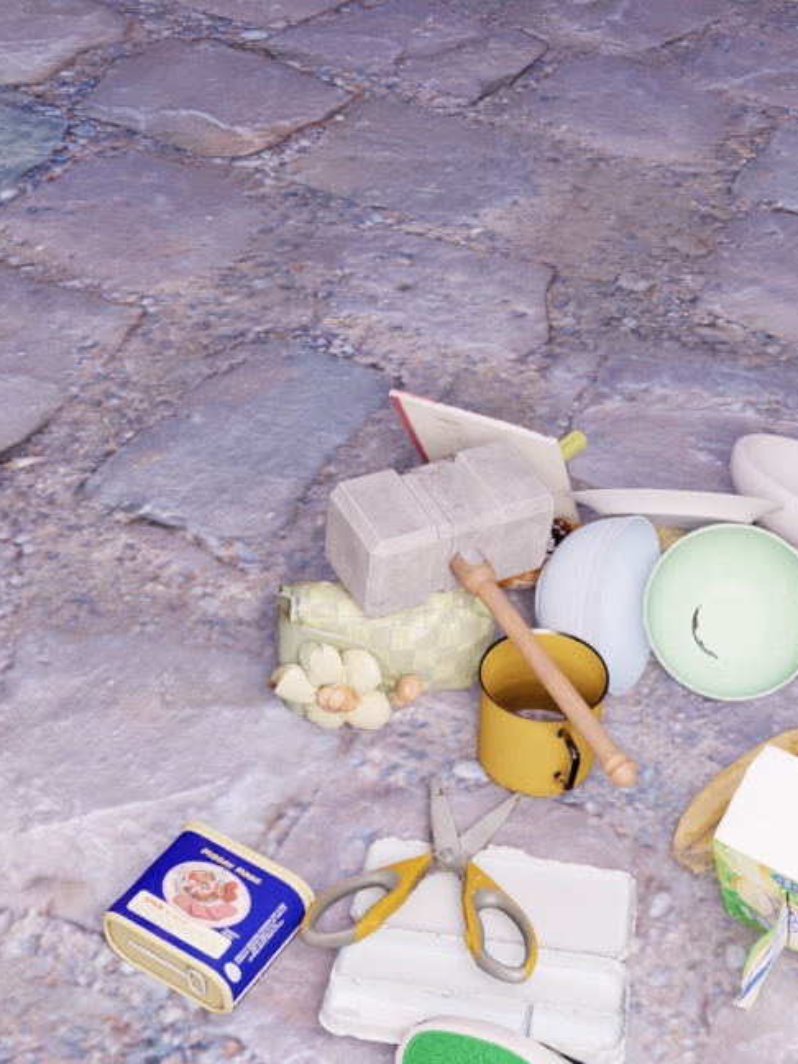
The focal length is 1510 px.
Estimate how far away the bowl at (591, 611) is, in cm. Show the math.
Edges: (610, 517), (611, 695)
Actual span ≈ 15.0 cm
Apparent span = √((611 − 610)² + (695 − 517)²) = 178 px
Depth = focal length × actual span / apparent span = 1510 × 15.0 / 178 = 127.2 cm
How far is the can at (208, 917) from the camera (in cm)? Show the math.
Edges: (258, 853), (154, 979)
Actual span ≈ 11.3 cm
Apparent span = √((258 − 154)² + (979 − 853)²) = 163 px
Depth = focal length × actual span / apparent span = 1510 × 11.3 / 163 = 104.7 cm
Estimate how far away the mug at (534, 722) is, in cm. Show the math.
Edges: (542, 630), (542, 797)
Actual span ≈ 13.1 cm
Apparent span = 797 − 630 = 167 px
Depth = focal length × actual span / apparent span = 1510 × 13.1 / 167 = 118.4 cm
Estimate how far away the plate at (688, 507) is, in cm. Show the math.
Edges: (572, 496), (779, 508)
Actual span ≈ 17.9 cm
Apparent span = √((779 − 572)² + (508 − 496)²) = 207 px
Depth = focal length × actual span / apparent span = 1510 × 17.9 / 207 = 130.6 cm
